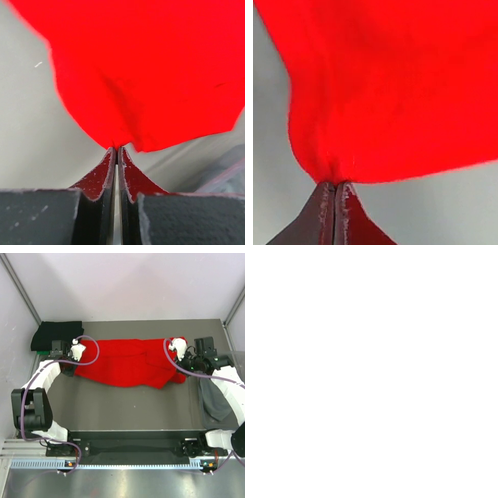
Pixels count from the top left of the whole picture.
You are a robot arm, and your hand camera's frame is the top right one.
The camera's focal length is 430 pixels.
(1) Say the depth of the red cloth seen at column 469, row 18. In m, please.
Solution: 0.19 meters
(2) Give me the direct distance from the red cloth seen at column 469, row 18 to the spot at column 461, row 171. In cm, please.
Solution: 8 centimeters
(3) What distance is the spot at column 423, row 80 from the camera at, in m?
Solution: 0.19 meters
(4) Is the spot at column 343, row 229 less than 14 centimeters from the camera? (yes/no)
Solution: Yes
